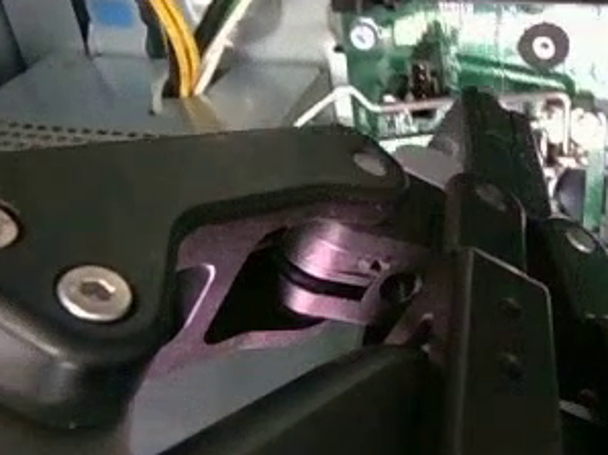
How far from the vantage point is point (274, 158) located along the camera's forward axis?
10.5cm

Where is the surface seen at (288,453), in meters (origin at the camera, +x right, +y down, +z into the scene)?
(-0.001, 0.019, 0.071)

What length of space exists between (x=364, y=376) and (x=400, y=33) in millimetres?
128

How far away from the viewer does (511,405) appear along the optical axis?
7.7 centimetres

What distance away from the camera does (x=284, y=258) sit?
11.5 centimetres

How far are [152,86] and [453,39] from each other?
3.16 inches

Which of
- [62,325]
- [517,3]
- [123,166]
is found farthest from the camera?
[517,3]

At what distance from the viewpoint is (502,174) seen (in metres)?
0.133

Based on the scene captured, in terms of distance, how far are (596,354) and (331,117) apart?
0.136 m

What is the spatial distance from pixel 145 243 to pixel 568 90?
0.135 meters

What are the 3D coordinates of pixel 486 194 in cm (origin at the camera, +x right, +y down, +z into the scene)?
(2.8, -0.5, 12.0)

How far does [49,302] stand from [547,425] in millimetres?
47

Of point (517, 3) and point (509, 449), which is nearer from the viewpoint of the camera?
point (509, 449)

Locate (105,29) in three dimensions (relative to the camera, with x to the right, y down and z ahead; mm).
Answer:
(-56, -57, 238)

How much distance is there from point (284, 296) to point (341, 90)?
0.357ft

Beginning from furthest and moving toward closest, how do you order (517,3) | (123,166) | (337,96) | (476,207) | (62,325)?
(337,96)
(517,3)
(476,207)
(123,166)
(62,325)

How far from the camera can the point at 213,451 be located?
0.069 m

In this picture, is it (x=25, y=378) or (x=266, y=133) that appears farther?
(x=266, y=133)

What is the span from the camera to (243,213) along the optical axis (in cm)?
9.5

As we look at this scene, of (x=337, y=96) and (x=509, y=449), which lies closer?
(x=509, y=449)

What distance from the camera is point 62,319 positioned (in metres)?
0.071

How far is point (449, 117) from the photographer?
0.156m

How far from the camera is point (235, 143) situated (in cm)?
10.4
